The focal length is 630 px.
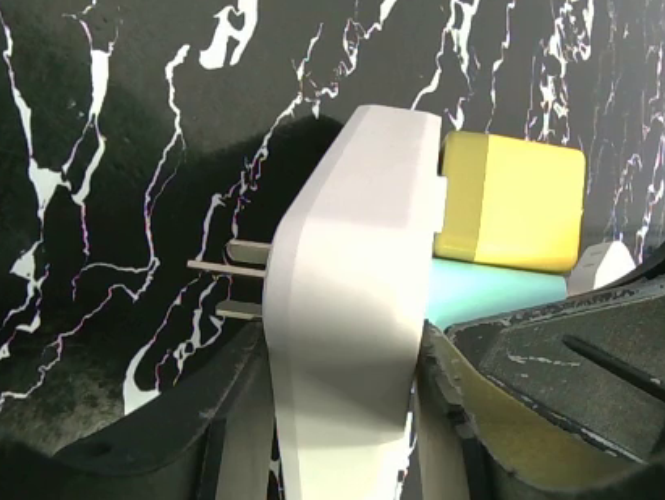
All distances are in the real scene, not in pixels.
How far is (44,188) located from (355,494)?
109 millimetres

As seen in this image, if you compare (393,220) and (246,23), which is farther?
(246,23)

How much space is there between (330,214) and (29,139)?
0.256ft

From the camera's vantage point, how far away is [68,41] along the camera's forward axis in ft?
0.519

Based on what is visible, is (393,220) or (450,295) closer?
(393,220)

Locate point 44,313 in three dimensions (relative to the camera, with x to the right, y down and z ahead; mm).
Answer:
(-69, 15, 153)

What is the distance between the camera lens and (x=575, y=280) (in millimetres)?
330

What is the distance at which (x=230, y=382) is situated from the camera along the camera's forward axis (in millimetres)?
104

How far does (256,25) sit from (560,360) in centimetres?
13.9

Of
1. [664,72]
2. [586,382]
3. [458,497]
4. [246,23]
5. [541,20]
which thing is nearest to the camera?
[458,497]

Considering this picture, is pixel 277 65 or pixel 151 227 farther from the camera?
pixel 277 65

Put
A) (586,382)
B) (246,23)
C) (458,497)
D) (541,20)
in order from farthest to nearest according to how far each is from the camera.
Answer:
(541,20) > (246,23) > (586,382) > (458,497)

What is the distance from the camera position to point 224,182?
0.194 metres

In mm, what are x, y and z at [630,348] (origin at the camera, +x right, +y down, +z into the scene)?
(83, 27, 171)

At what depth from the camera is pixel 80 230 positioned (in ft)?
0.524

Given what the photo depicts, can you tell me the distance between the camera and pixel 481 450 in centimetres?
7.8

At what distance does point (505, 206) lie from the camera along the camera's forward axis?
7.54 inches

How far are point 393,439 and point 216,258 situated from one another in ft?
0.263

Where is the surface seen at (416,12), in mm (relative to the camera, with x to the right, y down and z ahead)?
(36, -103, 272)

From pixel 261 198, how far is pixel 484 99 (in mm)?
162

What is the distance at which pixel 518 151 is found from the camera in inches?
7.68

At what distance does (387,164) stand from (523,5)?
250mm

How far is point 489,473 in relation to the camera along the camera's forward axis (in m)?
0.072
